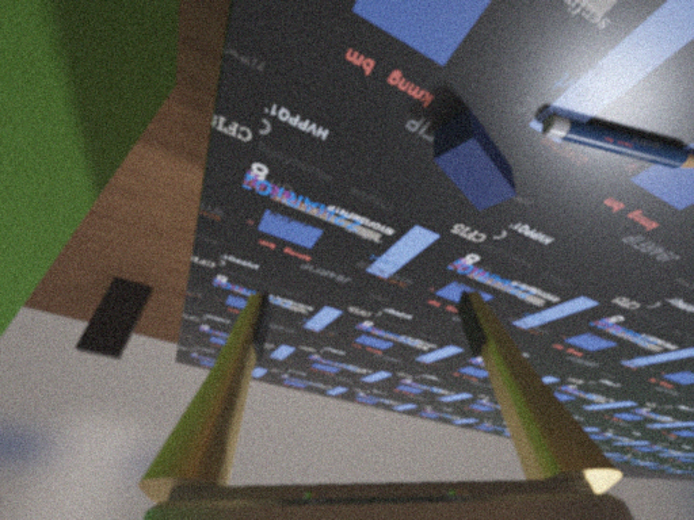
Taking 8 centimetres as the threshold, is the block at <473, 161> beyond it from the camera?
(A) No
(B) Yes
(B)
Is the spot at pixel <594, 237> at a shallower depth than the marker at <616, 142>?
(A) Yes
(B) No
(B)
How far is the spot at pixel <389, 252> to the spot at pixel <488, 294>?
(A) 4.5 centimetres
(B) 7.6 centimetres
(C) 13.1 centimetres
(C)
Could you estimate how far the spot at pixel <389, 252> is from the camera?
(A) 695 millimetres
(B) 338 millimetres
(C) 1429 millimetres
(B)
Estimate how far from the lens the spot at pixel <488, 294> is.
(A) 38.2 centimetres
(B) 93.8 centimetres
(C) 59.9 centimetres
(A)
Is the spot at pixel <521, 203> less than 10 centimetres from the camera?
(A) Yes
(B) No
(B)
